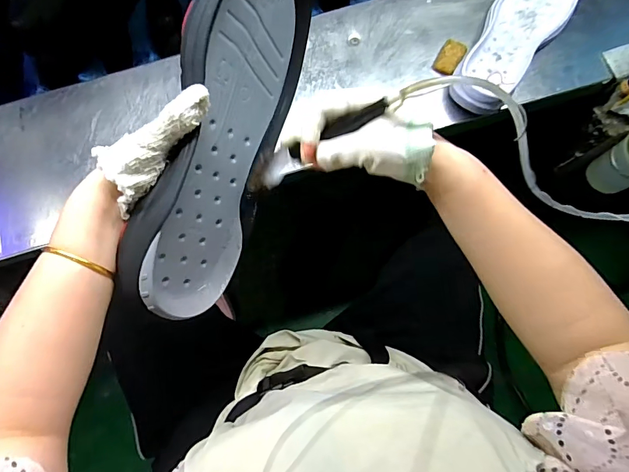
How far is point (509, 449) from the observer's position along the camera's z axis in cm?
26.1

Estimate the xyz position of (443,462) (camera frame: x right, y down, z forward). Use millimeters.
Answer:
(75, 131, 248)

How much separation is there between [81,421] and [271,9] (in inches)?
20.70

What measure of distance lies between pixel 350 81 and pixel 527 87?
0.254 m

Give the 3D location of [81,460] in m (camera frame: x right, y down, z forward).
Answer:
(-0.282, 0.269, 0.493)

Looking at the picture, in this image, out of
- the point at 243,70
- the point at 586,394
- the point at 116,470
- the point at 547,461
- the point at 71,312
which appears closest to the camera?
the point at 547,461

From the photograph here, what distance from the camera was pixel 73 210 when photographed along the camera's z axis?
0.323m

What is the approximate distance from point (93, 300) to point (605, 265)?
145.4 cm

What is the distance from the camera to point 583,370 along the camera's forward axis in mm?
298

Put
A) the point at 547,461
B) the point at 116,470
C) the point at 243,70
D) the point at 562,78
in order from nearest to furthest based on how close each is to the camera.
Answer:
the point at 547,461 → the point at 243,70 → the point at 116,470 → the point at 562,78

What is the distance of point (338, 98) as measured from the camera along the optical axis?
32.9cm

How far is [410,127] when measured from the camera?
315mm

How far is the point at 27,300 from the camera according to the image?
304 mm

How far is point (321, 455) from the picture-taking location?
0.894 ft

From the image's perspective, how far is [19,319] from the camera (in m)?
0.301

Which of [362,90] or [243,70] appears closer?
[362,90]

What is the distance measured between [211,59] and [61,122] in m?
0.381

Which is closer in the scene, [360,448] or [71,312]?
[360,448]

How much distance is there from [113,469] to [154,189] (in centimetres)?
38.7

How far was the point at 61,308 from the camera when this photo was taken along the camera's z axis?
0.311 meters

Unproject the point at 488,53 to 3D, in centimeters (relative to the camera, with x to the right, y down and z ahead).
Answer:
(24.4, -25.7, 57.2)

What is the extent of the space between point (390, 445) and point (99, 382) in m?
0.427
